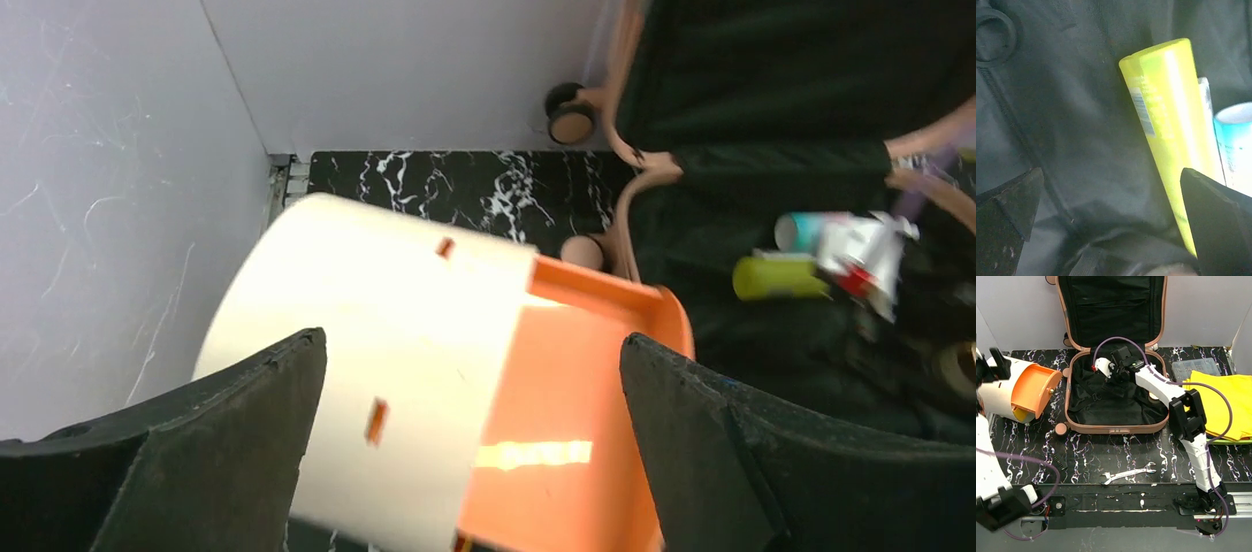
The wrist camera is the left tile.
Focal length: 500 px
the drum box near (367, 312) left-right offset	left 6.0 cm
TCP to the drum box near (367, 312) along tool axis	8.3 cm
